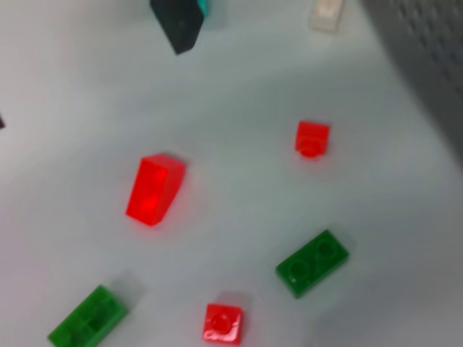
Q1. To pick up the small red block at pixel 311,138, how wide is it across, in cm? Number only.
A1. 1.6

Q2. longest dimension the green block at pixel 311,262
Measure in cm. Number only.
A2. 3.2

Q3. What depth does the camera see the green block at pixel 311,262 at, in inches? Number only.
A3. 7.9

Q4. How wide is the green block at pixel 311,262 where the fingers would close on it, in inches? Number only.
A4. 0.7

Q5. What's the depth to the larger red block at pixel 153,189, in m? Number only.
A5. 0.213

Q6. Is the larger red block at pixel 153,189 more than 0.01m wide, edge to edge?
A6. Yes

